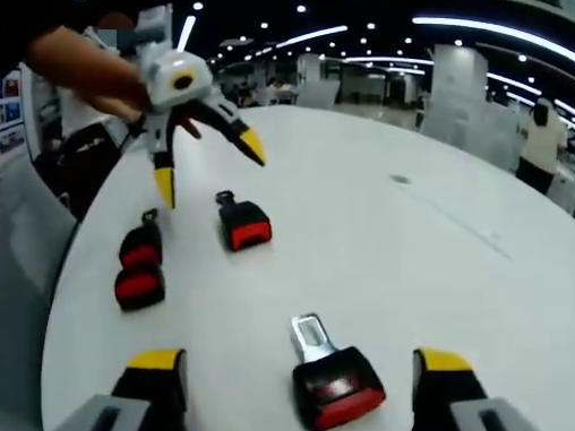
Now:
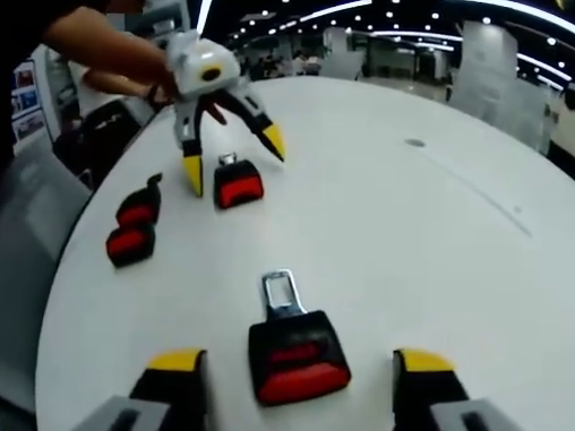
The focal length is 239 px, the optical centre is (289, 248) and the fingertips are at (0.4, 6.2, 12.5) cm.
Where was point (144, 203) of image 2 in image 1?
[146, 242]
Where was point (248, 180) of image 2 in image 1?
[257, 224]
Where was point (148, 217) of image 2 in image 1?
[154, 258]
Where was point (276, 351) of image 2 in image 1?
[320, 385]
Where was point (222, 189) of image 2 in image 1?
[232, 233]
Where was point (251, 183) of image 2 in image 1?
[260, 227]
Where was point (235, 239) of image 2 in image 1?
[251, 282]
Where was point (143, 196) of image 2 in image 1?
[142, 234]
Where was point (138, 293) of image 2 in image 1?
[155, 336]
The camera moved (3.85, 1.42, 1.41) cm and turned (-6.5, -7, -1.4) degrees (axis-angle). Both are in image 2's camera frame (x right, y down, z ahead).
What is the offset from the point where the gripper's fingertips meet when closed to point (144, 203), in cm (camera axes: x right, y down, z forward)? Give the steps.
In image 1: (146, 242)
Lens distortion: too large to triangulate
Depth by eye ≈ 22.9 cm
Right of the camera ≈ -16.3 cm
Down from the camera ≈ -5.0 cm
From the fingertips = (right, down, depth) - fingertips = (-16.3, -5.0, 22.9) - (0.4, 6.2, 12.5) = (-16.7, -11.2, 10.4) cm
Would closing now pinch that exact spot? no
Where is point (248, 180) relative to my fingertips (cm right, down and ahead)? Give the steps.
In image 1: (257, 224)
Lens distortion: small
Without the rotation = (257, 224) rotated by (6.5, 7, 1.4) degrees = (287, 196)
Disparity in x = 287 - 248 = 39 px
Pixels from centre = 287 - 289 = -2 px
Depth = (focal length · move right - pixels from centre · move ahead) / disparity = (239 · 3.85 - (-2) · 1.41) / 39 = (920.15 - (-2.82)) / 39 = 922.97 / 39 = 23.7 cm
Right of the camera ≈ -4.2 cm
Down from the camera ≈ -7.0 cm
From the fingertips = (right, down, depth) - fingertips = (-4.2, -7.0, 23.7) - (0.4, 6.2, 12.5) = (-4.6, -13.2, 11.2) cm
Would closing now pinch that exact spot? no
